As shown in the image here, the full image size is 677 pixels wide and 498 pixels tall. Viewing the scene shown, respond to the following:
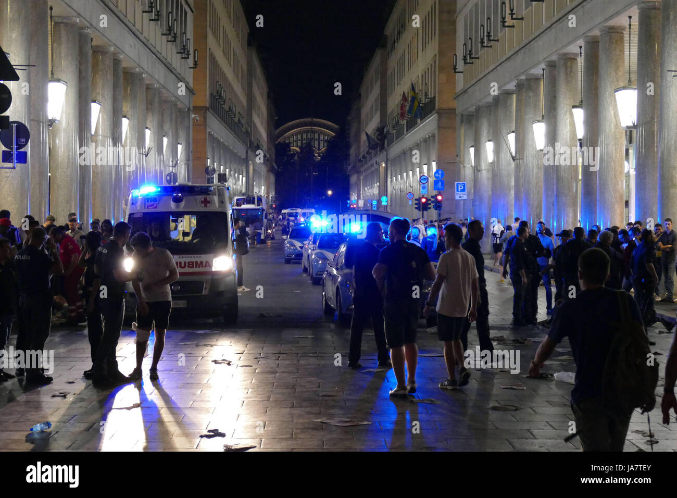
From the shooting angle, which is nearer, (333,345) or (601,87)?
(333,345)

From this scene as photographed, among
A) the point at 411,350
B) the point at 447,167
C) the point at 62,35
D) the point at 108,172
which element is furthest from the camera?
the point at 447,167

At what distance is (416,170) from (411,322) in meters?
61.1

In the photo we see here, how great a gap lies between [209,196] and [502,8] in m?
26.3

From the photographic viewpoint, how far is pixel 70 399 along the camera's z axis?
921 cm

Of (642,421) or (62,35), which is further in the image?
(62,35)

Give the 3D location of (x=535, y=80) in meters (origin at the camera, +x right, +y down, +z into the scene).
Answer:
(7.82, -6.69, 34.53)

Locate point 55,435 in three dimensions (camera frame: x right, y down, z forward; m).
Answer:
(-2.45, 1.62, 7.55)

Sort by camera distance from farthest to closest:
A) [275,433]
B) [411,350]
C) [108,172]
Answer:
[108,172]
[411,350]
[275,433]

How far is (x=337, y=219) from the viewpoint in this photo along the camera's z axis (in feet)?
120

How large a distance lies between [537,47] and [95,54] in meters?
16.1

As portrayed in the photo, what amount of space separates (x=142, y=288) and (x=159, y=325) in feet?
1.67

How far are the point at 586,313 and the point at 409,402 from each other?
4.12 meters

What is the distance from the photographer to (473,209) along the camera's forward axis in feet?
152

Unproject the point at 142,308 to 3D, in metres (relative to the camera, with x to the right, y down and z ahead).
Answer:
(-2.37, 0.72, 10.53)

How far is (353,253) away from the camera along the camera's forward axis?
37.5ft

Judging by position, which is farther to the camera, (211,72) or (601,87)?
(211,72)

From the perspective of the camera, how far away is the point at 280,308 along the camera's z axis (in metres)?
19.1

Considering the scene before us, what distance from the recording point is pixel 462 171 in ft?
167

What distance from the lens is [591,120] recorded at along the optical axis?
26562 millimetres

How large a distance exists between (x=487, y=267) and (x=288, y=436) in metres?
28.1

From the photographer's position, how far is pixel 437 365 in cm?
1168

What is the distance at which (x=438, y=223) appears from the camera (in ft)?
132
